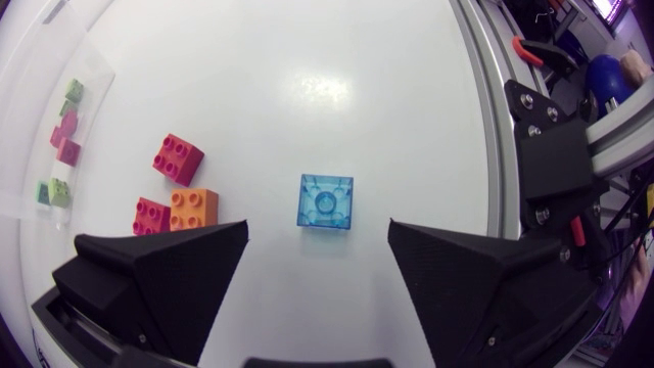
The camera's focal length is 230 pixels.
Between pixel [196, 95] and the translucent blue brick at [327, 200], the one closer to the camera is the translucent blue brick at [327, 200].
Between pixel [215, 167] and the orange brick at [194, 209], the one closer to the camera is the orange brick at [194, 209].
Between pixel [474, 9] and pixel [247, 308], the one closer to the camera is pixel [247, 308].
The distance from the camera to pixel [347, 251] is 14.8 centimeters.
The camera's distance to pixel [382, 210] comes out to 15.5 centimeters.
As the crow flies, the orange brick at [194, 209] to pixel [474, 9] is 33.0 centimeters.
The camera's distance to pixel [425, 213] comes out to 15.2 centimeters.
